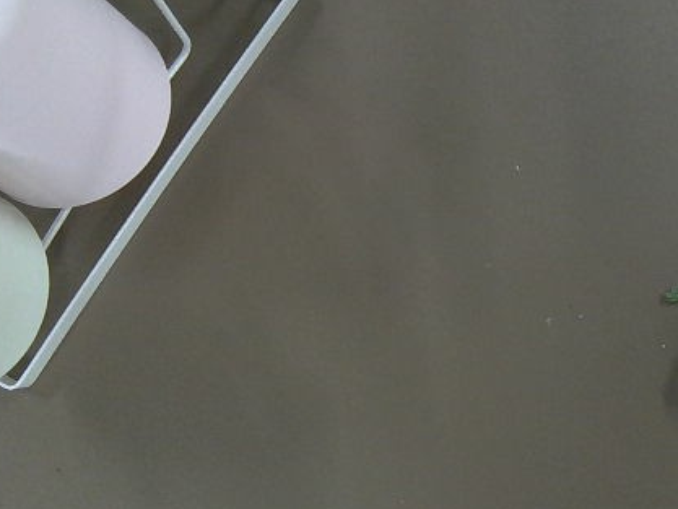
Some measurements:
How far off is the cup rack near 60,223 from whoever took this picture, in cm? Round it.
35
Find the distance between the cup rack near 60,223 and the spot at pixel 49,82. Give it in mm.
144
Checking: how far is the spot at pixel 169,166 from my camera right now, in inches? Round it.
14
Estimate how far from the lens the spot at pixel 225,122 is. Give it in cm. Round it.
36
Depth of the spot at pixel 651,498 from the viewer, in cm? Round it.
34
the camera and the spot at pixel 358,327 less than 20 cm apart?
no
